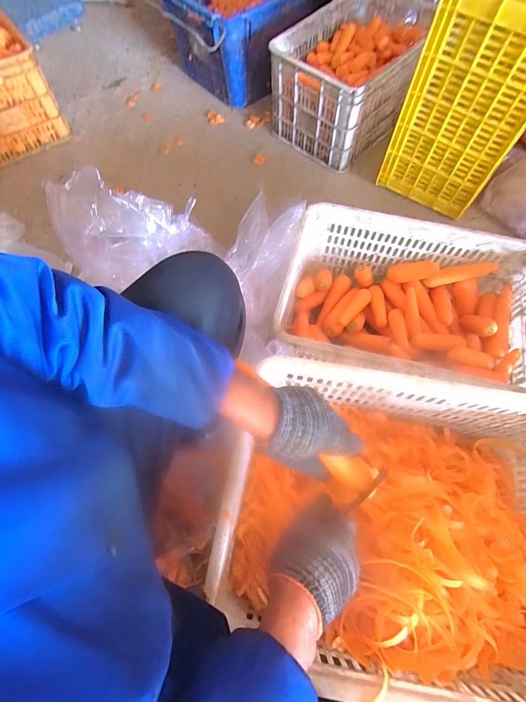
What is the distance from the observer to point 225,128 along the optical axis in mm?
1221

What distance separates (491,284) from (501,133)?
373 mm

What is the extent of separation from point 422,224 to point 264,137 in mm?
805

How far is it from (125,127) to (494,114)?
1.197 m

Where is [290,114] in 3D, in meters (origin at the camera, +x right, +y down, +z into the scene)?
(0.092, -0.787, 1.121)

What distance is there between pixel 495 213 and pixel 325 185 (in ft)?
1.816

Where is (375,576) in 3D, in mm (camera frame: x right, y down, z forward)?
(161, 325, 468)

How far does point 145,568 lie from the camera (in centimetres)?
29.0

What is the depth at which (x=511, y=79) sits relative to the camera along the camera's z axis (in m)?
0.729

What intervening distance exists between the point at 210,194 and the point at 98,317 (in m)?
0.926

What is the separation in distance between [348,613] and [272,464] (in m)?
0.256

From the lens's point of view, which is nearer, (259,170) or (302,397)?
(302,397)

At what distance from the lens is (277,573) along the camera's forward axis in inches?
12.75

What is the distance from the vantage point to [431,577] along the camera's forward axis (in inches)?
18.63

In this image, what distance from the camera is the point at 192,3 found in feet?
3.534

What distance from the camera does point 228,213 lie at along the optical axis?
110.9cm

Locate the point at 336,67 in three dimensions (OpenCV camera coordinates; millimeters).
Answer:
(232, -897, 1065)

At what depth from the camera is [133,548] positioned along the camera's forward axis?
289 millimetres

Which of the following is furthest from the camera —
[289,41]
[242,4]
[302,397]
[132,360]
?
[242,4]

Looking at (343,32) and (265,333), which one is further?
(343,32)

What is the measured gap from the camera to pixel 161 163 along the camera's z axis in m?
1.194

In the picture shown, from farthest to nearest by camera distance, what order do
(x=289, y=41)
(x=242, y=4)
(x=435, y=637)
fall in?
(x=242, y=4) → (x=289, y=41) → (x=435, y=637)

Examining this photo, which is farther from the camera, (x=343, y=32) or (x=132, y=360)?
(x=343, y=32)
